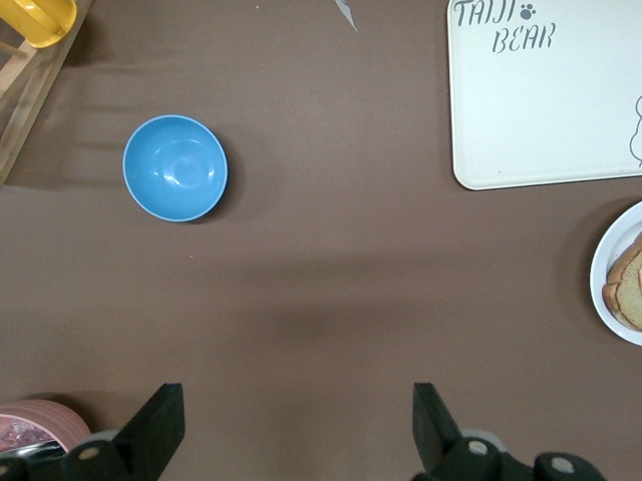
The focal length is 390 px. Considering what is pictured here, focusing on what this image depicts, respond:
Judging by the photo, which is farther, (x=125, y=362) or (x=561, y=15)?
(x=125, y=362)

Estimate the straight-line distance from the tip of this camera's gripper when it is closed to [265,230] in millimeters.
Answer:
405

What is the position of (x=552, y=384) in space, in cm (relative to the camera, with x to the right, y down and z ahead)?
(34.6, 21.2, 58.4)

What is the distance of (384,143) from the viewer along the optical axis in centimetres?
53.4

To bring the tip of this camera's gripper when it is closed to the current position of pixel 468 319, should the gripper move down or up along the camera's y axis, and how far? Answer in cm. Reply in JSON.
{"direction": "down", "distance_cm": 4.7}

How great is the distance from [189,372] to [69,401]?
7.70 inches

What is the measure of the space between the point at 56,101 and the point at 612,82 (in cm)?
75.5

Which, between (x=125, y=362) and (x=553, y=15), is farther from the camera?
(x=125, y=362)

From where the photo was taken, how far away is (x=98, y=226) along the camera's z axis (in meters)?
0.555

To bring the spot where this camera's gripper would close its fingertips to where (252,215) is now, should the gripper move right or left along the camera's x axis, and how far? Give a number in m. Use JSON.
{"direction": "left", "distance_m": 0.091}

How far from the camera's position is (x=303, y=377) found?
0.586 m

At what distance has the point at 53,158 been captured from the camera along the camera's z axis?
541 mm

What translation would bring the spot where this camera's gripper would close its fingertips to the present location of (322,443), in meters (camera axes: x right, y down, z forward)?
(0.008, 0.248, 0.439)

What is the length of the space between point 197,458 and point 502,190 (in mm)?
615

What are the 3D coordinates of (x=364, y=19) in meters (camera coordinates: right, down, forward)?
(0.053, -0.298, 0.509)

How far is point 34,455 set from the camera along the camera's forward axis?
52.8cm

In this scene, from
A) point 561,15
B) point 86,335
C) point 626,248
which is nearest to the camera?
point 561,15

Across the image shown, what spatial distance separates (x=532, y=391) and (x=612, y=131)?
1.280 feet

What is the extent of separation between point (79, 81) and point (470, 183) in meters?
0.555

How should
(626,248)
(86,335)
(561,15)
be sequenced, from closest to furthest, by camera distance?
(561,15)
(626,248)
(86,335)

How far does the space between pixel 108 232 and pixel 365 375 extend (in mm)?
431

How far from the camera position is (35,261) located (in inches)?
22.21

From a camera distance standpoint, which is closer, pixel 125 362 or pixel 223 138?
pixel 223 138

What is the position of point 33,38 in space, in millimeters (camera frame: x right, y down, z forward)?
(-341, -243, 454)

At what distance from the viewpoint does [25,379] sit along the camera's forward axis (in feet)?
1.944

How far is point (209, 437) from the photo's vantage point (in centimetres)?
60.4

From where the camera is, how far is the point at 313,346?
578 millimetres
